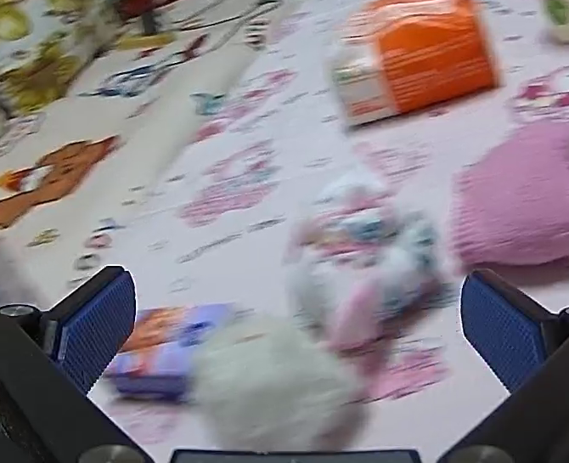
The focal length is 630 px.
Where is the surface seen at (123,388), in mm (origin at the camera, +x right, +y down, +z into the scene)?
(-79, 80, 301)

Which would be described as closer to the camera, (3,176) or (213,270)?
(213,270)

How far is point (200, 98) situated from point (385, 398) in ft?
2.55

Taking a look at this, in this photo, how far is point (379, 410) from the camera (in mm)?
239

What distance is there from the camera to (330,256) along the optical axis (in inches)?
10.31

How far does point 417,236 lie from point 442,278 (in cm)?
3.4

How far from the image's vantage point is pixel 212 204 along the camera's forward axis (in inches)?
17.58

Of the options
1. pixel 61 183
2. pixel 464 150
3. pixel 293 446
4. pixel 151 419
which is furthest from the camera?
pixel 61 183

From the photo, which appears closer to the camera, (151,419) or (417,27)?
(151,419)

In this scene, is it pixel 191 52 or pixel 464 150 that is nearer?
pixel 464 150

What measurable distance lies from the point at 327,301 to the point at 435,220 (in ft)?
0.34

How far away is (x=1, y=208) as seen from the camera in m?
0.92

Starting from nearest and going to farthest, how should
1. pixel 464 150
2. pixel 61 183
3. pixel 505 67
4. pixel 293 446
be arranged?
1. pixel 293 446
2. pixel 464 150
3. pixel 505 67
4. pixel 61 183

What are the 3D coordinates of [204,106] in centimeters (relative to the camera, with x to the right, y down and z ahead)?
(-12.2, -18.7, 93.9)

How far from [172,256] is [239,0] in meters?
1.17

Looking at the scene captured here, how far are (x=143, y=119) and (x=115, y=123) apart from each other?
12.5 cm

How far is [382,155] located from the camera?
1.321 ft

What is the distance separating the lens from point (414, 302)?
281 millimetres

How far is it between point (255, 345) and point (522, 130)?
0.508 feet

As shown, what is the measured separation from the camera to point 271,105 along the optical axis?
560 millimetres

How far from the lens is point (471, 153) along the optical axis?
0.36m

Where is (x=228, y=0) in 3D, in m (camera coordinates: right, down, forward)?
(-0.140, -0.564, 1.479)

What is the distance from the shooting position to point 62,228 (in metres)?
0.76
